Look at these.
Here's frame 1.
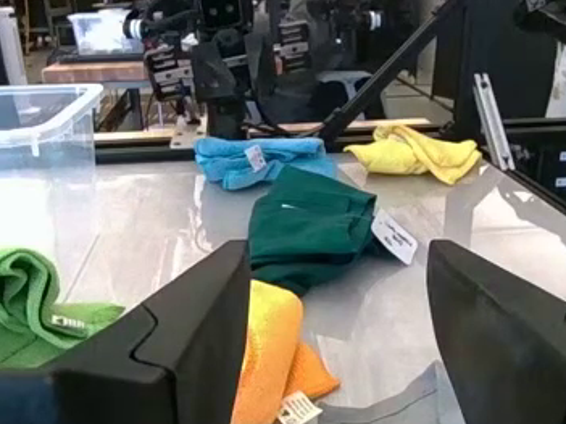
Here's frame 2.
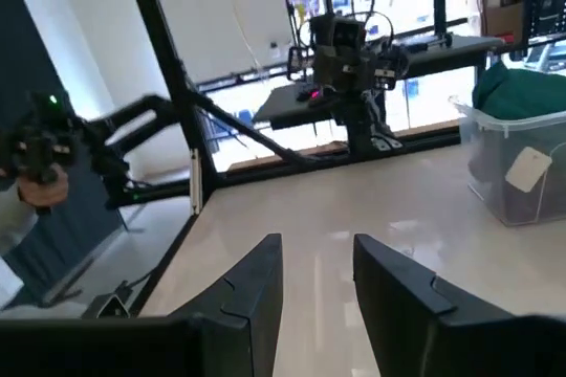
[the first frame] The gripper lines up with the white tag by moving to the right.
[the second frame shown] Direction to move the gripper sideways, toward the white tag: right.
